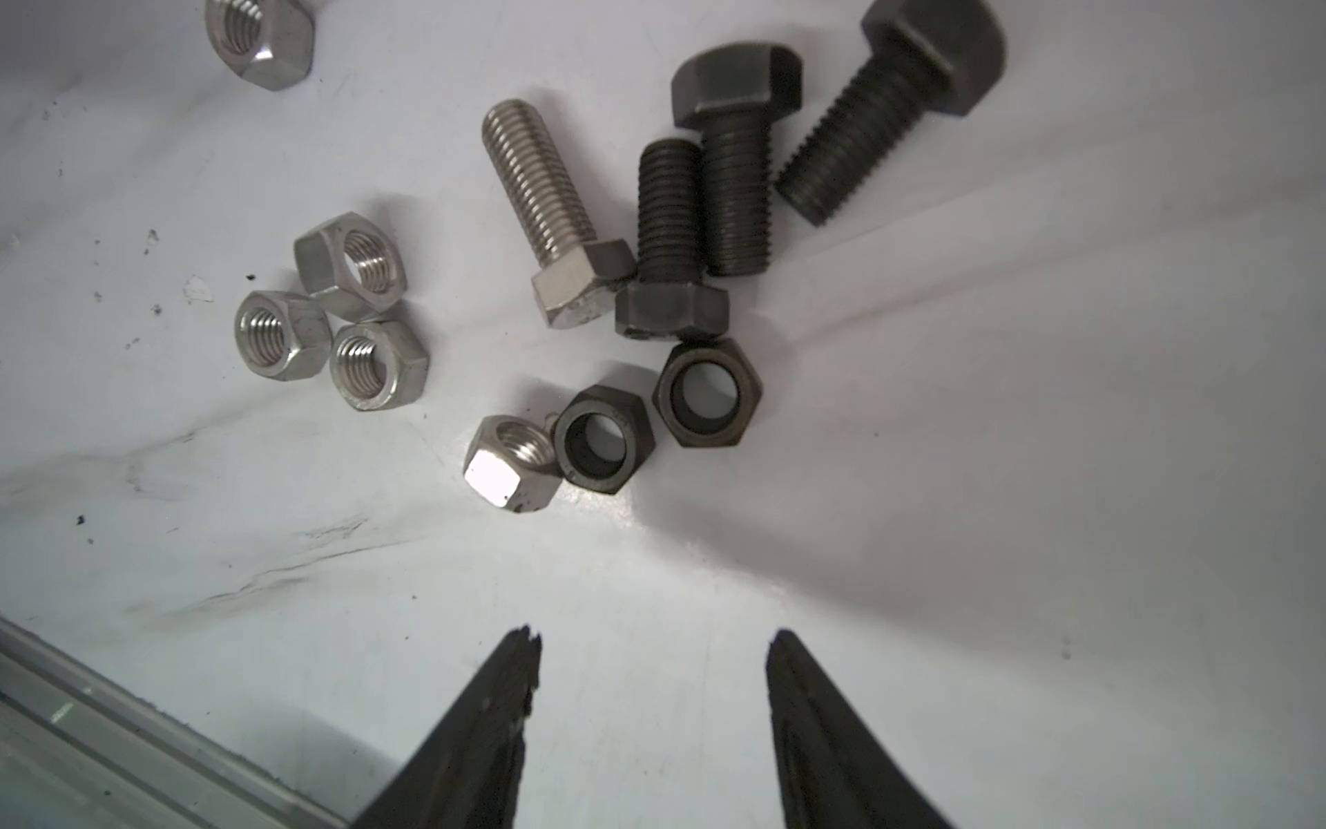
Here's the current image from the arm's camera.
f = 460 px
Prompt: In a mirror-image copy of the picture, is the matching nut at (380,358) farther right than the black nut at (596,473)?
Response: yes

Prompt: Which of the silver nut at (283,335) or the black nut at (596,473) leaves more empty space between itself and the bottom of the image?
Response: the silver nut

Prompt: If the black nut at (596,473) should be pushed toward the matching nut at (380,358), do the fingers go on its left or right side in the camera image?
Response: right

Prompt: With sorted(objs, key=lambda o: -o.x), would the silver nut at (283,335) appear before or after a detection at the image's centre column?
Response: after

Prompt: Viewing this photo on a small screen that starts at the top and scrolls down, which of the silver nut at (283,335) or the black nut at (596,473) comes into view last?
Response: the black nut

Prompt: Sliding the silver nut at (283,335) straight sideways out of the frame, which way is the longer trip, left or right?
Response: right

